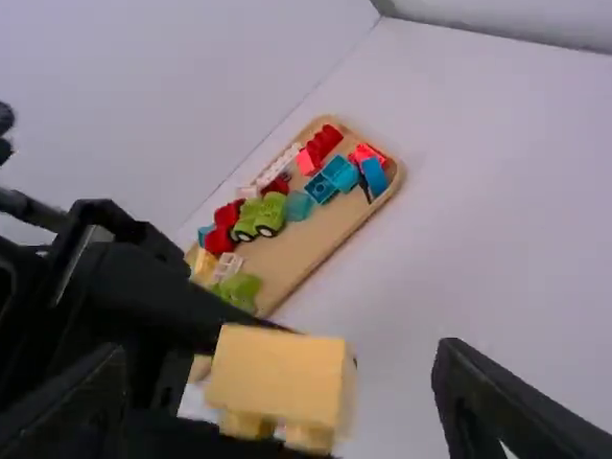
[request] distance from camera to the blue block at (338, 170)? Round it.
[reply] roughly 0.51 m
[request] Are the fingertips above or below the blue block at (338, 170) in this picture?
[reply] below
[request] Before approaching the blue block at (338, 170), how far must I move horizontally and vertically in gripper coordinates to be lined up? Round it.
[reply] 0.07 m right, then 0.10 m down
